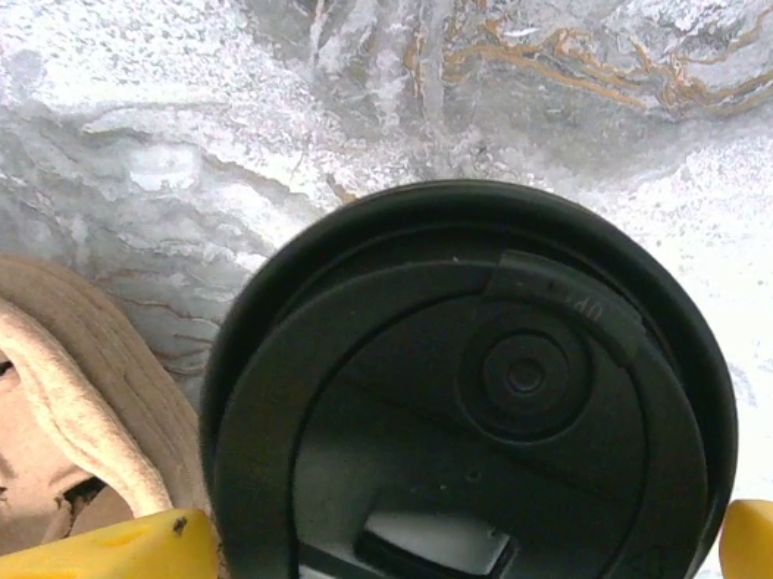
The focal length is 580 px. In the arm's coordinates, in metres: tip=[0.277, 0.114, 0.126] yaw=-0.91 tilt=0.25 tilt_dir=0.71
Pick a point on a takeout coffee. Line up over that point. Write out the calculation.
Takeout coffee: pixel (473, 434)
Spot straight below the gripper: (468, 533)
Error right in the picture ≈ 0.002 m
Error up in the picture ≈ 0.022 m
Picture right, in the arm's axes = (cos(yaw), sin(yaw)) = (cos(-0.91), sin(-0.91)) = (0.614, -0.790)
Picture up, in the arm's axes = (-sin(yaw), cos(yaw)) = (0.790, 0.614)
Move = error right · picture right + error up · picture up = 0.002 · (0.614, -0.790) + 0.022 · (0.790, 0.614) = (0.019, 0.012) m
Goal = tip + move = (0.277, 0.114) + (0.019, 0.012) = (0.296, 0.126) m
Distance to move = √(0.019² + 0.012²) = 0.022 m
Lined up before moving (within 0.02 m)? 0.022 ≥ 0.02, so no
